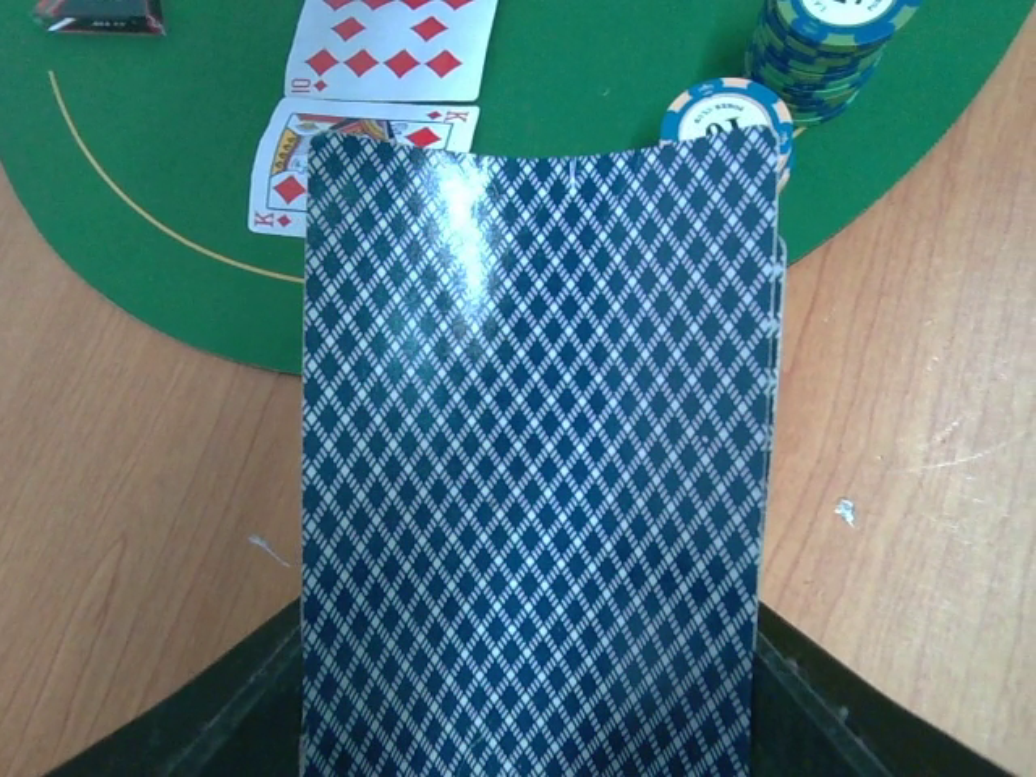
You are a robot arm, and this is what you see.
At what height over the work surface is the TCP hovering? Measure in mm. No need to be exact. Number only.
107
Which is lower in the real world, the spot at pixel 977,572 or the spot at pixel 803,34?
spot at pixel 977,572
